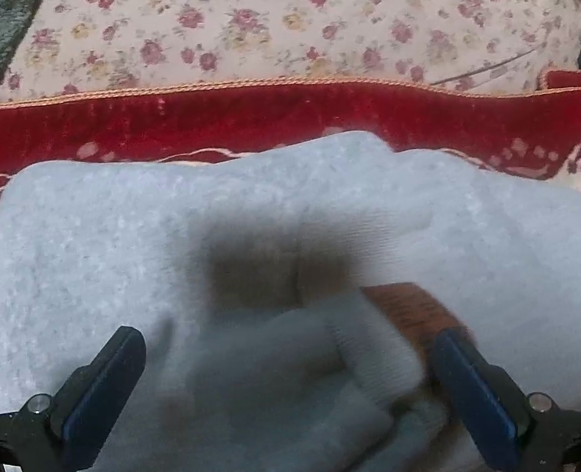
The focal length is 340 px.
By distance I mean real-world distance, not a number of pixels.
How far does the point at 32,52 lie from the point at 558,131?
28.13 inches

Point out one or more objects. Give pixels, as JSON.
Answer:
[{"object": "light grey pants", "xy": [282, 257]}, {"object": "brown label", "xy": [409, 307]}]

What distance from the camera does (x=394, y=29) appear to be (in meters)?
0.358

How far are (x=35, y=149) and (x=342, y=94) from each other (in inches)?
14.48

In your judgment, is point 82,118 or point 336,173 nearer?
point 336,173

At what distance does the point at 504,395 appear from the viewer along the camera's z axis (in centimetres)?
6.8

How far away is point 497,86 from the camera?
398mm

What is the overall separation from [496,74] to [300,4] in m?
0.300

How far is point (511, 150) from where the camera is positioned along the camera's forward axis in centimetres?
37.1

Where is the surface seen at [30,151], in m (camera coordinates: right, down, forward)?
(-0.308, -0.098, 0.307)

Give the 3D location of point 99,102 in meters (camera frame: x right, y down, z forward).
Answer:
(-0.216, -0.149, 0.319)

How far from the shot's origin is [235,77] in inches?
13.68

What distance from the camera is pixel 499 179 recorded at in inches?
9.00

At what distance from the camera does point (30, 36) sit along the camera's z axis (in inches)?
10.93

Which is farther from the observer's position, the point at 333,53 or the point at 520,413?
the point at 333,53

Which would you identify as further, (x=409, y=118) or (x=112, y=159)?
(x=409, y=118)

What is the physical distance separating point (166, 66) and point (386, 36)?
0.266 metres

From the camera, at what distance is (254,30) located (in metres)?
0.334
